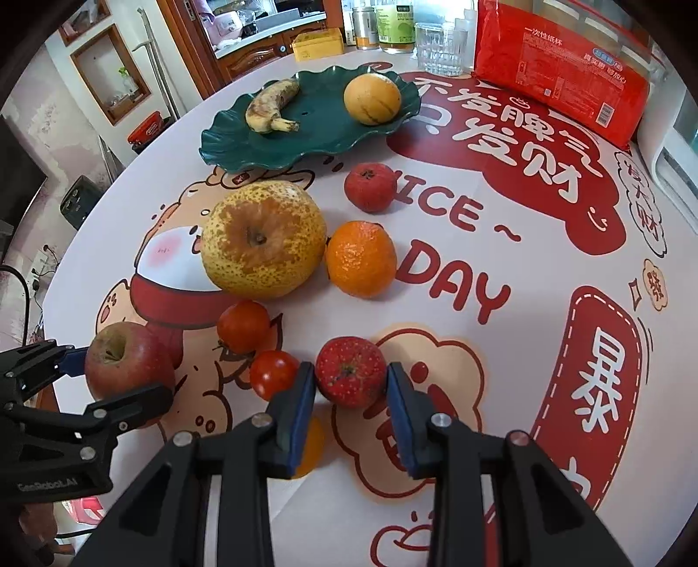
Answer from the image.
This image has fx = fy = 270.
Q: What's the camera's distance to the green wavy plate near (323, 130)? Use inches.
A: 8.7 inches
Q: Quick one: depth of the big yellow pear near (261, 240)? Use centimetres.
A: 12.2 centimetres
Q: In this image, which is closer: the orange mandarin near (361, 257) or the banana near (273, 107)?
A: the orange mandarin
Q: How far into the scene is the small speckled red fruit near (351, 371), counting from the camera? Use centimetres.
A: 10.6 centimetres
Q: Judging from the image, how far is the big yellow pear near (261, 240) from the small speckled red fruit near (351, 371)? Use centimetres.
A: 7.4 centimetres
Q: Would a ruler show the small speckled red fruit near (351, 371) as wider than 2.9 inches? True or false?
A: false
